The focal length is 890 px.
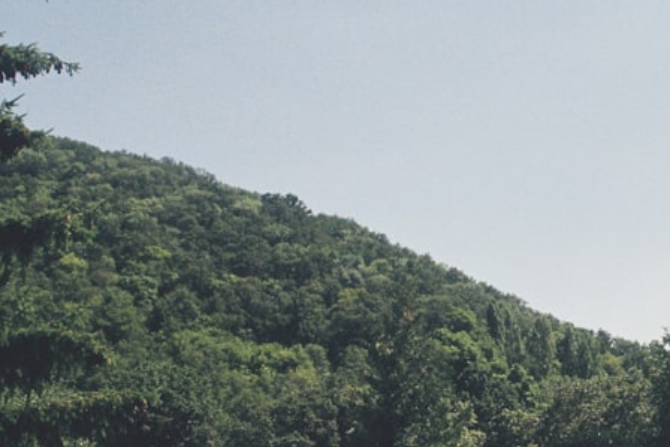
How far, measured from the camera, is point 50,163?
69.3 m

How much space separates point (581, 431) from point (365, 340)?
99.6 feet

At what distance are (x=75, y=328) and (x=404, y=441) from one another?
88.8 ft

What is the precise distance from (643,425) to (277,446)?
2677 centimetres

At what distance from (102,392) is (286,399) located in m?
36.9

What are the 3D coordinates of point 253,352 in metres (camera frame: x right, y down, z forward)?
(-5.33, 8.74, 60.75)

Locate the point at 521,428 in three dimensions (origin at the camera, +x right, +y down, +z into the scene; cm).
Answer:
(877, 966, 4072)

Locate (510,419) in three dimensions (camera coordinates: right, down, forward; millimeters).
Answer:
(8507, 9485, 41909)

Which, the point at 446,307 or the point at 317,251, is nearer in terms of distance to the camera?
the point at 446,307

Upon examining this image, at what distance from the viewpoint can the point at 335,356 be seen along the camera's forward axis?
64.8m

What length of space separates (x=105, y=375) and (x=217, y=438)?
7.12 m

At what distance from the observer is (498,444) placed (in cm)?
4145

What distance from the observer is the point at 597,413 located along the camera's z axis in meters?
35.7

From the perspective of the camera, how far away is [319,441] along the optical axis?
4183 cm

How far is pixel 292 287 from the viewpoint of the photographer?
7189cm

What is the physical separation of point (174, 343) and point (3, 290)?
47609 mm

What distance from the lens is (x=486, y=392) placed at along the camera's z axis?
1992 inches

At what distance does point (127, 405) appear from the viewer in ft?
30.6

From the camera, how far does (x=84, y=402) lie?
9265 millimetres
